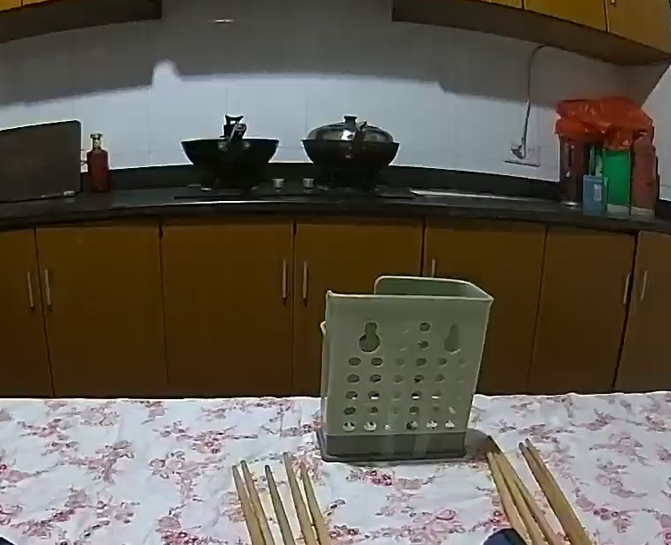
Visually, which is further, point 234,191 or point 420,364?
point 234,191

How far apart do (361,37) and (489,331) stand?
1221 millimetres

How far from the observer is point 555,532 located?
352 millimetres

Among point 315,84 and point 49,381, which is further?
point 315,84

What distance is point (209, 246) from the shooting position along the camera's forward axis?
1540 mm

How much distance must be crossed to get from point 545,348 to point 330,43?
4.499ft

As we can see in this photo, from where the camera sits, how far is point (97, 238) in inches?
58.42

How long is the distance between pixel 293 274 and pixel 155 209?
0.438m

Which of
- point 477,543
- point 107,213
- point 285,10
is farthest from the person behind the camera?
point 285,10

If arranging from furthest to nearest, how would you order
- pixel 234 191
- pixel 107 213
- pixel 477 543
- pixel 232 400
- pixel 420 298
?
pixel 234 191, pixel 107 213, pixel 232 400, pixel 420 298, pixel 477 543

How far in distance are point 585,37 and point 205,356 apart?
6.315ft

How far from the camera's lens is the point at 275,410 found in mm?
532

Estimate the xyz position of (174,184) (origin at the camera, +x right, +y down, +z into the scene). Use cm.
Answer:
(-60.2, -35.2, 203.2)

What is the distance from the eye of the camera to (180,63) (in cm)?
197.0

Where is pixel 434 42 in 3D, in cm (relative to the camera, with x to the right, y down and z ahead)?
(42.3, -95.2, 209.6)

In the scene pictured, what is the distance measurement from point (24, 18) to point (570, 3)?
77.57 inches

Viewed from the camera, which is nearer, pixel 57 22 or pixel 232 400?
pixel 232 400

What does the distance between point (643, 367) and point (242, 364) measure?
148.7cm

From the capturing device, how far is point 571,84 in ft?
7.243

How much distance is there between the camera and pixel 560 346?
1.770 metres

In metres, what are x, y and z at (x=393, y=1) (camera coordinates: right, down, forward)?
(0.260, -1.090, 2.000)

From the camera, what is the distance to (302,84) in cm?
205.2

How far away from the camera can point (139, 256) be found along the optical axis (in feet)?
4.965
